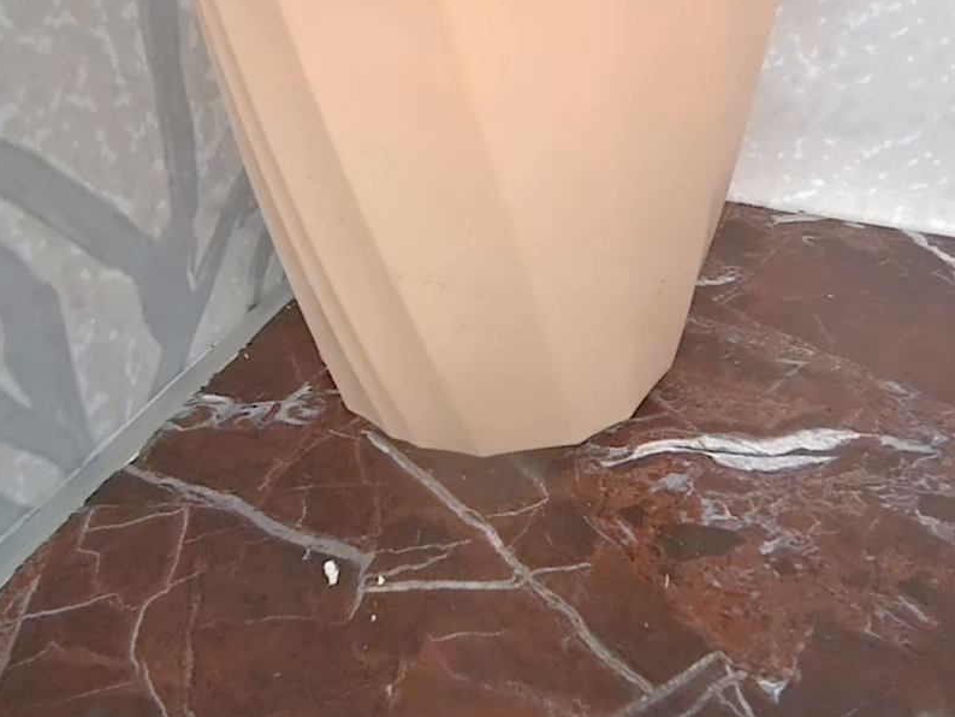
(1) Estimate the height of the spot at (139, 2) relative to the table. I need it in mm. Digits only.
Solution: 117
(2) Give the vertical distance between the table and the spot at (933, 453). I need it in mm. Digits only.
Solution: 0
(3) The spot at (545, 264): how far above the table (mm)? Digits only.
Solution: 88
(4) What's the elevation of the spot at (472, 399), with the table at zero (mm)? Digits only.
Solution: 33
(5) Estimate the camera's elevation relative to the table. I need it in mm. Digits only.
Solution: 212
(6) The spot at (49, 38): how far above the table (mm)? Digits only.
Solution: 117
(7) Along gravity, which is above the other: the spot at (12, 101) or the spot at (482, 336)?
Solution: spot at (12, 101)
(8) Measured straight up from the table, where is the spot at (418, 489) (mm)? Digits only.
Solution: 0
